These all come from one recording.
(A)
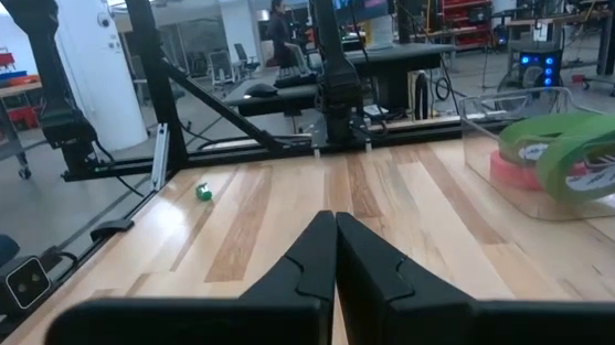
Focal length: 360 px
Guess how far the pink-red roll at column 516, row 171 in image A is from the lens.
0.46 metres
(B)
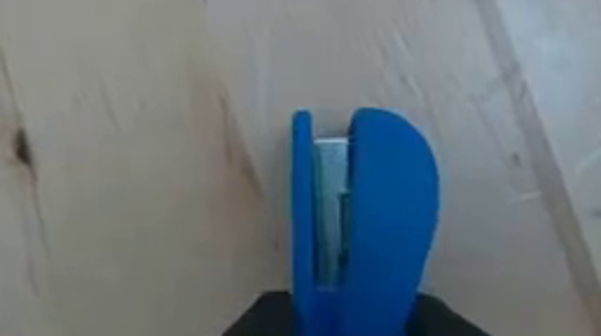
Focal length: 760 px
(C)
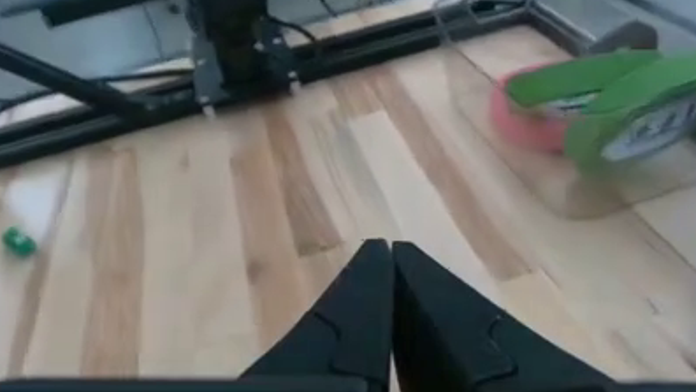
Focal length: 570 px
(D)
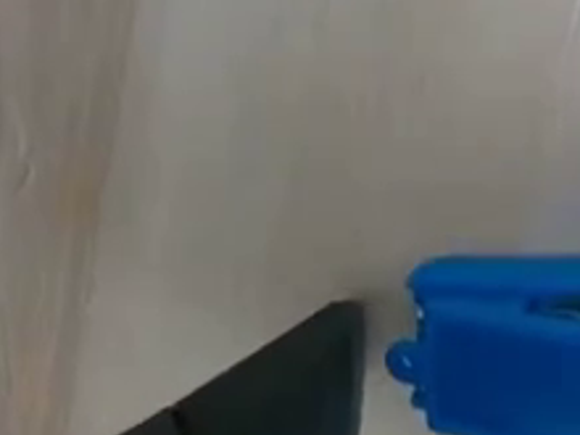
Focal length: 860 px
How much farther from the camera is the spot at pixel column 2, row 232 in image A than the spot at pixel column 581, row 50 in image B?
2.51 metres
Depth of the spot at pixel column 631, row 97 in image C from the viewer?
0.39 metres
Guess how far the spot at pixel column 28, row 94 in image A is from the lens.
3.93 metres
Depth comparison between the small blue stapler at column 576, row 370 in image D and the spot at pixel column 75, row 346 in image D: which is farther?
the spot at pixel column 75, row 346 in image D
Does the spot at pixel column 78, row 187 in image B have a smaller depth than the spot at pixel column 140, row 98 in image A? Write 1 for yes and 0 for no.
1
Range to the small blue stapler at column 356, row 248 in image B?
0.10 metres
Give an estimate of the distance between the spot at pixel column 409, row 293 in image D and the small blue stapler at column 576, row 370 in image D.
0.03 metres
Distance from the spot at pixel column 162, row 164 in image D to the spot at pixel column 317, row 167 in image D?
0.02 metres
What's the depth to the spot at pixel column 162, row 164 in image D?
0.11 metres
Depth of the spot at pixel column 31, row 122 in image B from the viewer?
0.12 metres
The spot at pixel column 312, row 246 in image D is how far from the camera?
0.11 metres
